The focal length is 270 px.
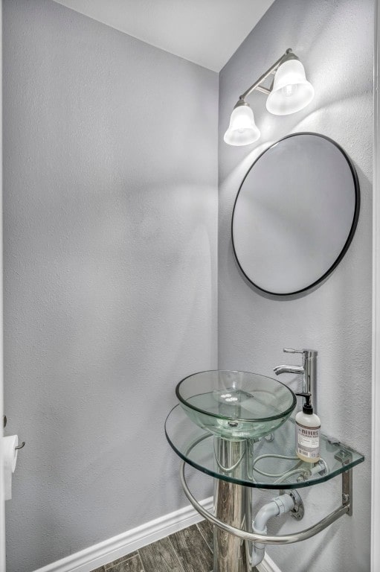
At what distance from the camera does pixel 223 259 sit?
1.43 m

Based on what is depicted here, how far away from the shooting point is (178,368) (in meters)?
1.36

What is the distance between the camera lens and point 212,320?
57.4 inches

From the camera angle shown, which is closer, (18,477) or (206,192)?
(18,477)

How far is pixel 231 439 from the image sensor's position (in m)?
0.84

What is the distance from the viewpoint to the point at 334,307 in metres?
0.88

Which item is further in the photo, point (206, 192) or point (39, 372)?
point (206, 192)

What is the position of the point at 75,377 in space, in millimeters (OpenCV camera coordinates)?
(-479, 381, 1141)

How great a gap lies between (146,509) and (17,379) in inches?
34.2

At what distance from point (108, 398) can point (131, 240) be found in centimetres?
71

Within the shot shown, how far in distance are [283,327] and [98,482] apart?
1038 mm

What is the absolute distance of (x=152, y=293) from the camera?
129 centimetres

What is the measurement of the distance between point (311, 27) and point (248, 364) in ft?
4.29

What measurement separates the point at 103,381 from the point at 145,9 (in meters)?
1.60

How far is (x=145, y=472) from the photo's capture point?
1285mm

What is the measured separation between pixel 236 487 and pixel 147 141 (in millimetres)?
1438

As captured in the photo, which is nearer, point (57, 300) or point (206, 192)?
point (57, 300)

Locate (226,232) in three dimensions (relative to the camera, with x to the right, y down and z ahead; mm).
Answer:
(188, -274, 1406)

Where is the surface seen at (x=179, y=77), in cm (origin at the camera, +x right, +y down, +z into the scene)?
(-5, -103, 136)

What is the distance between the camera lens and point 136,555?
1229 millimetres

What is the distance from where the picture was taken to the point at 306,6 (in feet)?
3.16
